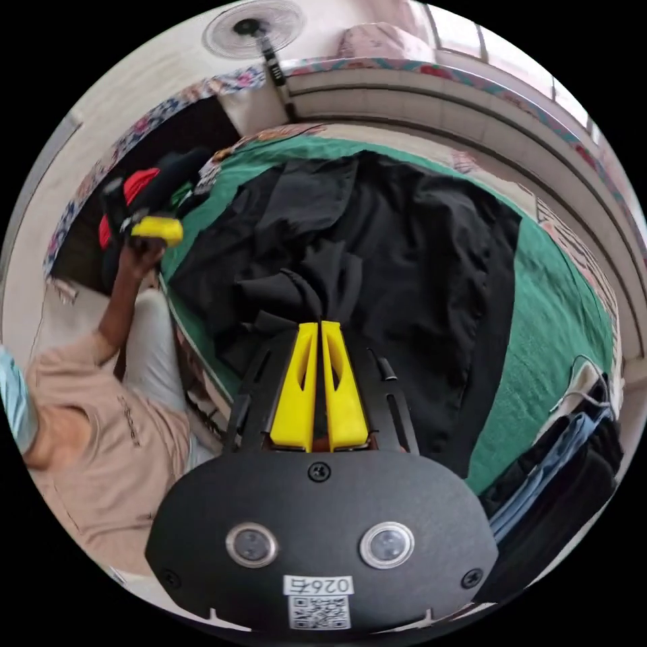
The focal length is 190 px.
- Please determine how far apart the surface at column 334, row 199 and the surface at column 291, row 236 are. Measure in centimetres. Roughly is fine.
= 16
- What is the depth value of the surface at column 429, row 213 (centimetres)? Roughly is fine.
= 33
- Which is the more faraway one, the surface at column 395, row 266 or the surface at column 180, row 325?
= surface at column 180, row 325
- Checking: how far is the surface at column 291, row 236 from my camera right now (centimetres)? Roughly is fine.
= 42
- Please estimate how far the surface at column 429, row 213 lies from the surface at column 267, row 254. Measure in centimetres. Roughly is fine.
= 38
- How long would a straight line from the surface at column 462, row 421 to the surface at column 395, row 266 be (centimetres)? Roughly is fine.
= 31
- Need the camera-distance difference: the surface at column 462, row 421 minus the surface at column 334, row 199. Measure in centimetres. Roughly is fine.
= -19
